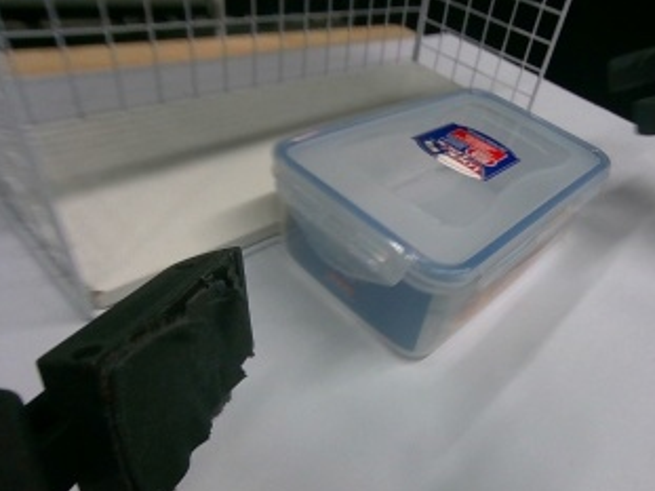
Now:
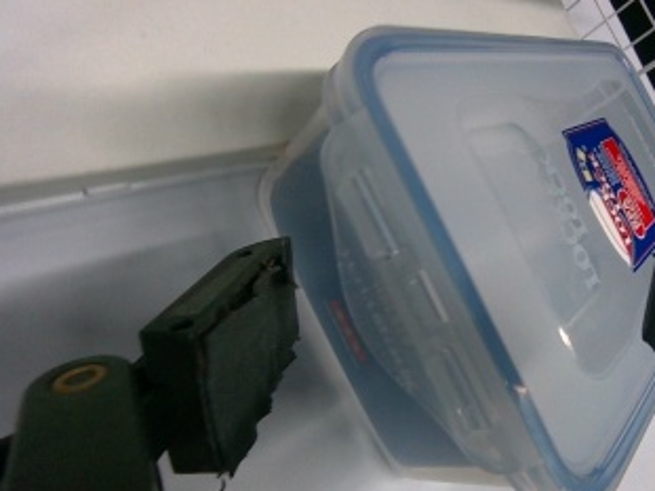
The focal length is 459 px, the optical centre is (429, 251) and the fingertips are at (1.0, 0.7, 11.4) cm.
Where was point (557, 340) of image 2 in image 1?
[423, 217]
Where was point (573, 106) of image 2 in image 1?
[422, 126]
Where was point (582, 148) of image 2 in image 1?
[430, 140]
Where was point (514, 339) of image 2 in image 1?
[387, 219]
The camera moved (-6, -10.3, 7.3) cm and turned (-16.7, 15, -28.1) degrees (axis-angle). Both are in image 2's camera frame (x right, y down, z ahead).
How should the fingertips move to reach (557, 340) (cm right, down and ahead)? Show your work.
In image 1: (423, 217)
Lens distortion: small
Without the rotation = (423, 217) rotated by (16.7, -15, 28.1) degrees = (353, 47)
Parallax in y = 47 - 340 = -293 px
Pixels from centre = 47 - 251 = -204 px
Depth = (focal length * move down - pixels from centre * move ahead) / parallax = (459 * (-10.3) - (-204) * 7.3) / (-293) = (-4727.7 - (-1489.2)) / (-293) = -3238.5 / (-293) = 11.1 cm
Right of the camera = (x - centre x) * depth / focal length = (557 - 429) * 11.1 / 459 = 3.1 cm
Down from the camera = (y - centre y) * depth / focal length = (340 - 251) * 11.1 / 459 = 2.2 cm
From the fingertips = (right, down, depth) - fingertips = (3.1, 2.2, 11.1) - (1.0, 0.7, 11.4) = (2.1, 1.5, -0.3) cm
Between the fingers? maybe
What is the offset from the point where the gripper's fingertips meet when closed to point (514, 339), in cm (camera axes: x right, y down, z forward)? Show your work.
In image 1: (387, 219)
Lens distortion: small
Without the rotation = (387, 219) rotated by (16.7, -15, 28.1) degrees = (315, 26)
Parallax in y = 26 - 339 = -313 px
Pixels from centre = 26 - 251 = -225 px
Depth = (focal length * move down - pixels from centre * move ahead) / parallax = (459 * (-10.3) - (-225) * 7.3) / (-313) = (-4727.7 - (-1642.5)) / (-313) = -3085.2 / (-313) = 9.9 cm
Right of the camera = (x - centre x) * depth / focal length = (514 - 429) * 9.9 / 459 = 1.8 cm
Down from the camera = (y - centre y) * depth / focal length = (339 - 251) * 9.9 / 459 = 1.9 cm
From the fingertips = (right, down, depth) - fingertips = (1.8, 1.9, 9.9) - (1.0, 0.7, 11.4) = (0.8, 1.2, -1.5) cm
Between the fingers? yes
